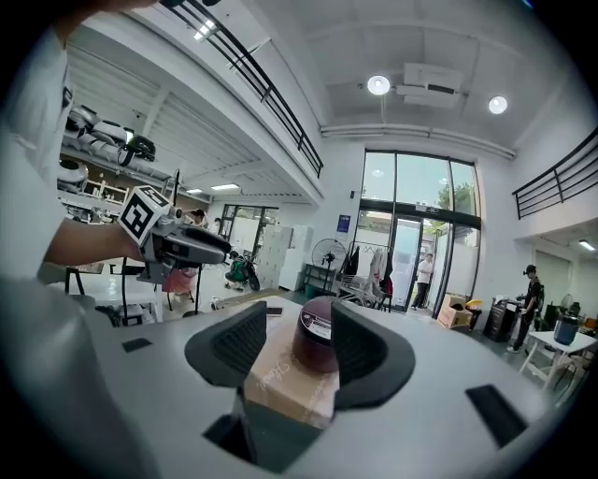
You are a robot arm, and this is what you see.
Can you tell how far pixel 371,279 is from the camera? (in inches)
About 104.3 in from the camera.
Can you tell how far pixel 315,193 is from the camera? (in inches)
About 140.1 in from the camera.
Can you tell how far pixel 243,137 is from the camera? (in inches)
About 64.2 in from the camera.
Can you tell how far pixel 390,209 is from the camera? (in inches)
About 131.8 in from the camera.
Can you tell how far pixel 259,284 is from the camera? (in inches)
About 142.2 in from the camera.
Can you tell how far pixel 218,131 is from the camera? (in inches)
About 69.2 in from the camera.
